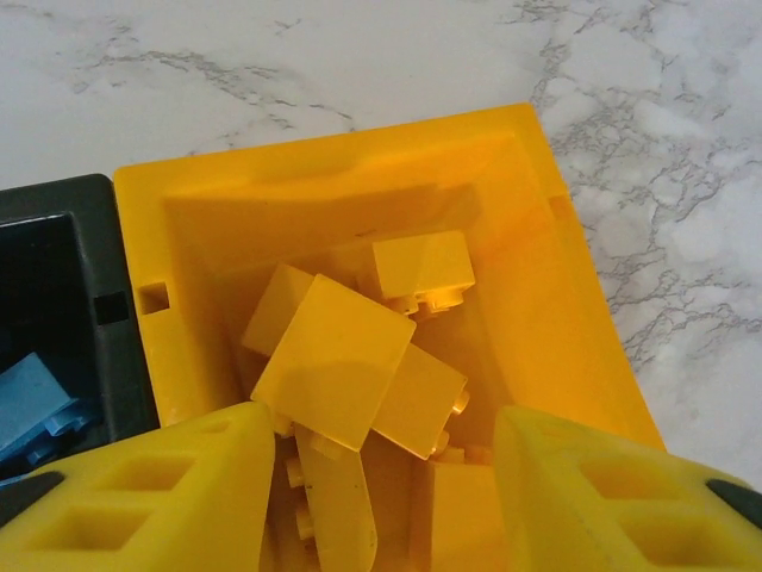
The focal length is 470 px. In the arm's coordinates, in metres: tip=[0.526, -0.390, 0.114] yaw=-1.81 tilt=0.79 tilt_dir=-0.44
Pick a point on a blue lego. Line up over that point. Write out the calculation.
Blue lego: pixel (30, 399)
Spot straight below the gripper: (353, 421)
Offset right in the image ≈ -0.096 m
Offset up in the image ≈ 0.005 m
Image right, in the arm's axes = (cos(yaw), sin(yaw)) = (cos(-1.81), sin(-1.81)) = (-0.237, -0.972)
Image up, in the arm's axes = (-sin(yaw), cos(yaw)) = (0.972, -0.237)
Move = offset right × image right + offset up × image up = -0.096 × (-0.237, -0.972) + 0.005 × (0.972, -0.237) = (0.028, 0.092) m
Target = tip + move = (0.526, -0.390) + (0.028, 0.092) = (0.554, -0.298) m
Distance to move = √(0.028² + 0.092²) = 0.096 m
Lined up before moving (within 0.02 m)? 0.096 ≥ 0.02, so no
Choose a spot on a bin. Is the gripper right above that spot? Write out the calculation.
Bin: pixel (358, 148)
Spot straight below the gripper: (353, 421)
Offset right in the image ≈ -0.004 m
Offset up in the image ≈ 0.073 m
Image right, in the arm's axes = (cos(yaw), sin(yaw)) = (cos(-1.81), sin(-1.81)) = (-0.237, -0.972)
Image up, in the arm's axes = (-sin(yaw), cos(yaw)) = (0.972, -0.237)
Move = offset right × image right + offset up × image up = -0.004 × (-0.237, -0.972) + 0.073 × (0.972, -0.237) = (0.072, -0.013) m
Target = tip + move = (0.526, -0.390) + (0.072, -0.013) = (0.598, -0.403) m
Distance to move = √(0.072² + (-0.013)²) = 0.073 m
Lined up (within 0.02 m)? 0.073 ≥ 0.02, so no
